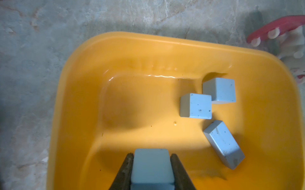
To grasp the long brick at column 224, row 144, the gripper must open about three centimetres.
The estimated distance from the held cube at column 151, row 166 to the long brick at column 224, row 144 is thirteen centimetres.
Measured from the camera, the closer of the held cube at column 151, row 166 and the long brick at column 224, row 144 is the held cube.
